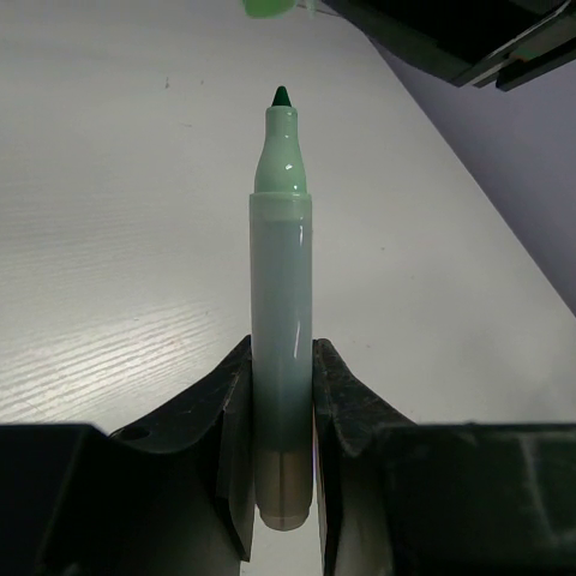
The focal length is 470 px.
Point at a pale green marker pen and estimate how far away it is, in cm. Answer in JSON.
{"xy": [280, 203], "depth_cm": 10.0}
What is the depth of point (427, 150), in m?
0.69
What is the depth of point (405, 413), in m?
0.39
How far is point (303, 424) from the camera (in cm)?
8.0
